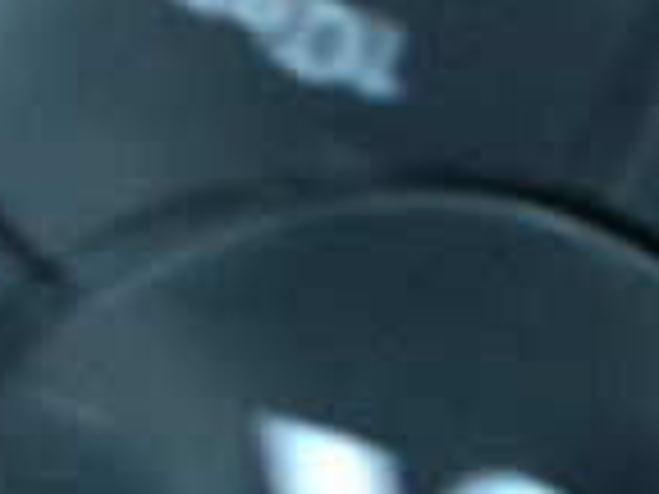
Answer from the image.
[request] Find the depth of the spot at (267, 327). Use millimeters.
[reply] ~54 millimeters.
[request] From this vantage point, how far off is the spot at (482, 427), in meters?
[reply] ~0.06 meters.
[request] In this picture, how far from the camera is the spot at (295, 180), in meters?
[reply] ~0.05 meters.
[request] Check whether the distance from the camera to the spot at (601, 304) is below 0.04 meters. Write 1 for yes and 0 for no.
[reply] 0
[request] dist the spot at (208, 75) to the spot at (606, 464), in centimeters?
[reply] ~2 centimeters.
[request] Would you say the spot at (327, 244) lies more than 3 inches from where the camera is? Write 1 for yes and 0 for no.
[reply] 0
